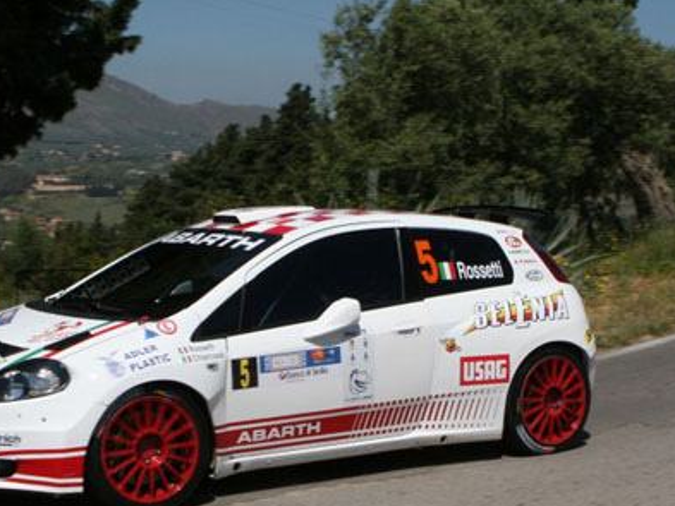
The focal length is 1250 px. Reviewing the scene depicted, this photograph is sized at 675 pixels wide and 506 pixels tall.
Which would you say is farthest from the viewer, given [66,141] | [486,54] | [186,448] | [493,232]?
[66,141]

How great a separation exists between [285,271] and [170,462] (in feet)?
4.37

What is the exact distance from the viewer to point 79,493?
21.0 ft

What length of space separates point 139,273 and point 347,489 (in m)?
1.88

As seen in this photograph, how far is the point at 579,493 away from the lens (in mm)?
7259

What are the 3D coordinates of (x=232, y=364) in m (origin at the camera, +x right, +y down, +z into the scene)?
(-0.58, 0.62, 6.88)

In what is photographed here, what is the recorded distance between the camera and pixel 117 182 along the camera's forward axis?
197 feet

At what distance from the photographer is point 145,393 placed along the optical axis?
21.5 feet

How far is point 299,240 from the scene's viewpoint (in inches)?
294

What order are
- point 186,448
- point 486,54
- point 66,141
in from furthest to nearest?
point 66,141 > point 486,54 > point 186,448

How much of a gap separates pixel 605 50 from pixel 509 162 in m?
3.12

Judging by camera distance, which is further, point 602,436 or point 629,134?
point 629,134

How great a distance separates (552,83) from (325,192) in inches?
298

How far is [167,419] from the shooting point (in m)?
6.64

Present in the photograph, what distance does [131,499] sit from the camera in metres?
6.53

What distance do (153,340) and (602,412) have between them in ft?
14.6

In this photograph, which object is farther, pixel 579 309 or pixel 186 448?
pixel 579 309

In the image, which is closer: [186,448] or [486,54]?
[186,448]

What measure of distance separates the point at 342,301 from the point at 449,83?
1406cm

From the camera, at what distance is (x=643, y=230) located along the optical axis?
2250 centimetres

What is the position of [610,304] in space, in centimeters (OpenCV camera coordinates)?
(335, 63, 1571)

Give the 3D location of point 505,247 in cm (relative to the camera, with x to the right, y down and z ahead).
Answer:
(111, -4, 838)

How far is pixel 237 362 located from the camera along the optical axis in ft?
22.6
